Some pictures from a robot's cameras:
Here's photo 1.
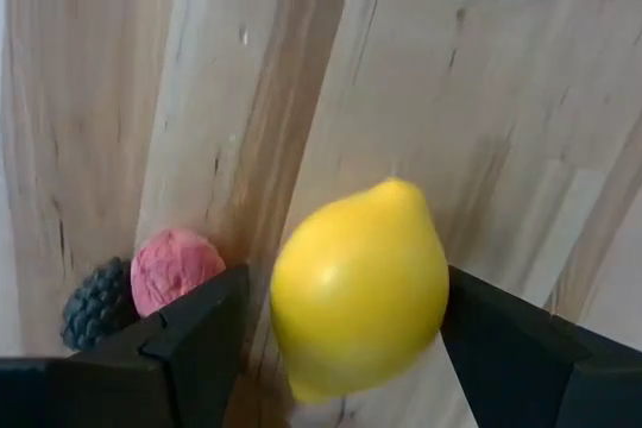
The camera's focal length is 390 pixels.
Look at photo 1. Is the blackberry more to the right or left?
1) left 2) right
1

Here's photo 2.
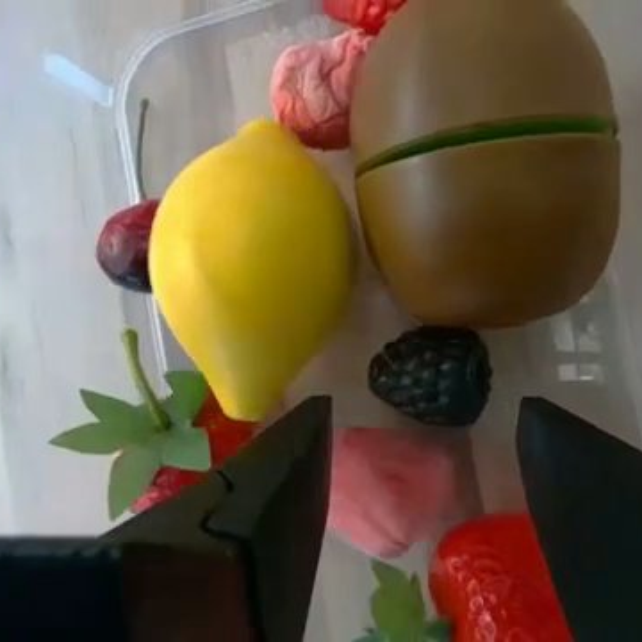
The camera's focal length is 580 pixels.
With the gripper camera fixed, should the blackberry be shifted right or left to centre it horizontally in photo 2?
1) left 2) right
1

